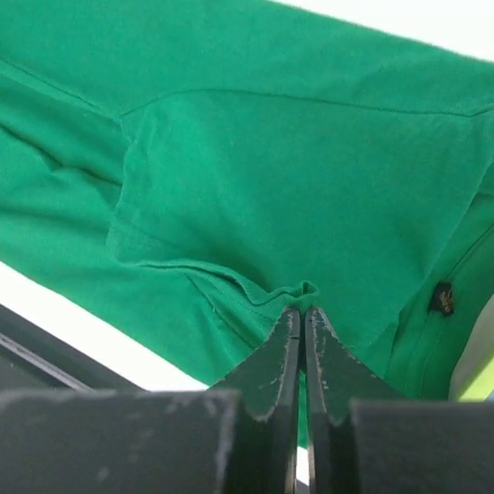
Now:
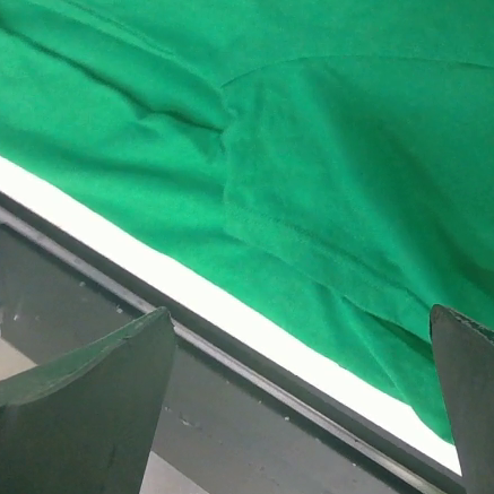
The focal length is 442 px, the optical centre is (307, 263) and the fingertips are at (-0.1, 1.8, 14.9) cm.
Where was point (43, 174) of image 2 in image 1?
out of view
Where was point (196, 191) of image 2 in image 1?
[96, 234]
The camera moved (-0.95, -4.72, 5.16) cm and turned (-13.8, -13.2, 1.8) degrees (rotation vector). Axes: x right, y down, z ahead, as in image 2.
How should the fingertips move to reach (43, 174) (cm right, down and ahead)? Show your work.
Same point in image 1: out of view, so can't triangulate
Estimated depth ≈ 29.7 cm
Right of the camera ≈ -17.9 cm
Down from the camera ≈ -6.1 cm
From the fingertips = (right, down, depth) - fingertips = (-17.9, -6.1, 29.7) - (-0.1, 1.8, 14.9) = (-17.8, -7.9, 14.8) cm
Would closing now pinch that exact spot? no
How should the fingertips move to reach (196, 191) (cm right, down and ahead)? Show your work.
Same point in image 1: (96, 234)
Lens distortion: small
Corrected for the turn = (96, 234) rotated by (13.8, 13.2, -1.8) degrees = (202, 135)
Shift in y = 135 - 191 = -56 px
Pixels from centre = 135 - 263 = -128 px
Depth = (focal length · move down - pixels from centre · move ahead) / shift = (442 · (-4.72) - (-128) · 5.16) / (-56) = (-2086.24 - (-660.48)) / (-56) = -1425.76 / (-56) = 25.5 cm
Right of the camera = (x - centre x) · depth / focal length = (196 - 307) · 25.5 / 442 = -6.4 cm
Down from the camera = (y - centre y) · depth / focal length = (191 - 263) · 25.5 / 442 = -4.2 cm
From the fingertips = (right, down, depth) - fingertips = (-6.4, -4.2, 25.5) - (-0.1, 1.8, 14.9) = (-6.3, -6.0, 10.6) cm
Would closing now pinch that exact spot? no
